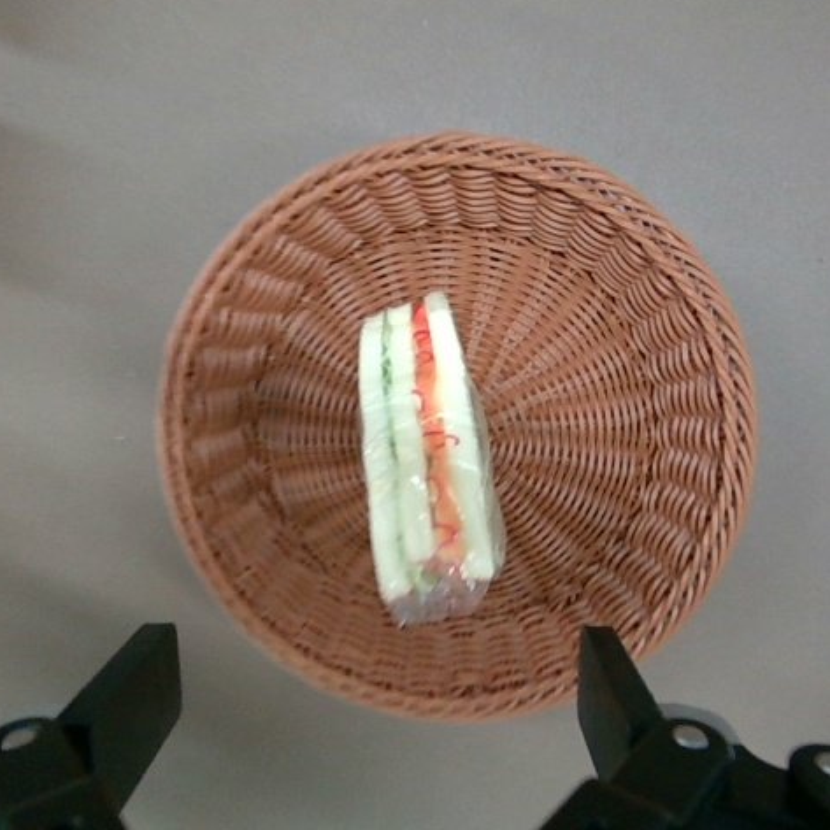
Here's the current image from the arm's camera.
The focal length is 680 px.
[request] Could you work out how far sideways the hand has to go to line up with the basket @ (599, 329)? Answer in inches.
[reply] right: 3.9 inches
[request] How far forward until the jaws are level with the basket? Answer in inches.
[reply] 8.2 inches
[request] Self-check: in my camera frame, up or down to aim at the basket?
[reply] up
